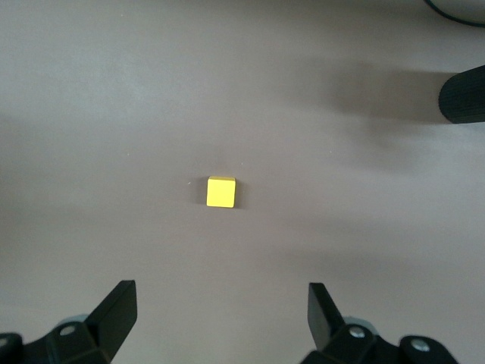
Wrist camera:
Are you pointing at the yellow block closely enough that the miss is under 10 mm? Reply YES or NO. NO.
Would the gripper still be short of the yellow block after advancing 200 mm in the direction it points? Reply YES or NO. YES.
